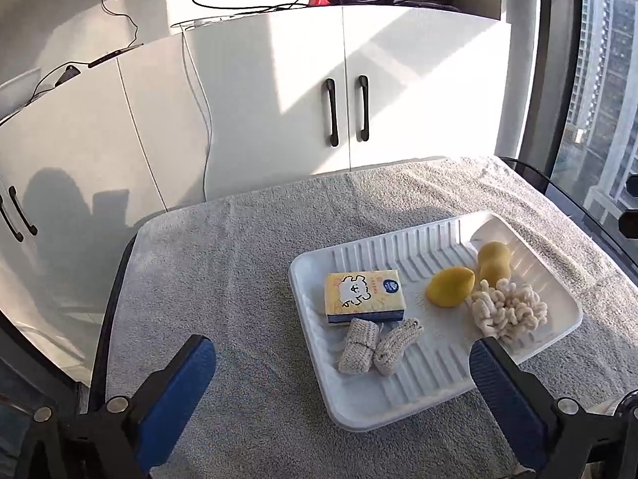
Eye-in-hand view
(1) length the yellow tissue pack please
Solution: 75 mm
